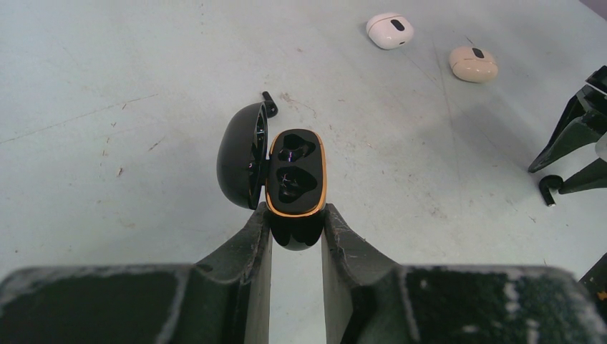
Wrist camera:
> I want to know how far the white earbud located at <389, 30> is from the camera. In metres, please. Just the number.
0.342
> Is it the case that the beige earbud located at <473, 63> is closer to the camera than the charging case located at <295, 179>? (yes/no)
no
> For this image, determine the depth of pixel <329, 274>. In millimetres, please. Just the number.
101
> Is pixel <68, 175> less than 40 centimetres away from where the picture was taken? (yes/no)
yes
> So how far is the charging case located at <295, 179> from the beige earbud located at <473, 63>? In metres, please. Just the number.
0.321
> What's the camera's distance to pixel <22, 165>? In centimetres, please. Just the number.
21.3
